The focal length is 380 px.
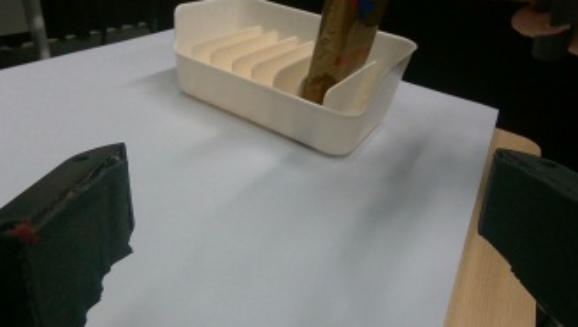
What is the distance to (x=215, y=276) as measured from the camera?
23.2 cm

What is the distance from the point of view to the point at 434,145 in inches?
16.29

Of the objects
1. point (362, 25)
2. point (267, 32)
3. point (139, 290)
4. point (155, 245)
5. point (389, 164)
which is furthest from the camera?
point (267, 32)

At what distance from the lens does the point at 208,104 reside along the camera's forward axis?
1.356 feet

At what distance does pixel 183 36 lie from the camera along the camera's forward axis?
0.412 m

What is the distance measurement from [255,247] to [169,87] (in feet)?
0.846

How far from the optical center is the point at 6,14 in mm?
1429

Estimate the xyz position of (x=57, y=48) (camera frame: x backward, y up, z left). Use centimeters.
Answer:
(-202.5, 64.0, 128.8)

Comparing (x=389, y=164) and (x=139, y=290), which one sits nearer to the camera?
(x=139, y=290)

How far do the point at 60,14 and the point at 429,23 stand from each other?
2.098 m

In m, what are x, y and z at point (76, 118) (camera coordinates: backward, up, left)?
(-0.354, 0.043, 0.204)

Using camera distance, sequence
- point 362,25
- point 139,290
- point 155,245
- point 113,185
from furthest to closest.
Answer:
point 362,25 → point 155,245 → point 139,290 → point 113,185

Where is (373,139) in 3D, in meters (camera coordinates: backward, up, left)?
(-0.404, 0.025, -0.088)

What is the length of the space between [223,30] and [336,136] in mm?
220

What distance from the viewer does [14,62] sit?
69.78 inches

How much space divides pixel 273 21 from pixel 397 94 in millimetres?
192

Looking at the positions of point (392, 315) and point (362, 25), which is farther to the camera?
point (362, 25)

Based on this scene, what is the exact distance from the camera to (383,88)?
351mm

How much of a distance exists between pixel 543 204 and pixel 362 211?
0.751 feet

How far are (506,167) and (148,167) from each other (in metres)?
0.277

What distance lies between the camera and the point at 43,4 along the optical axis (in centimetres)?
197.2

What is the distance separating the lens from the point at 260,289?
23.1 cm

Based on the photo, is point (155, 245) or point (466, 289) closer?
point (155, 245)
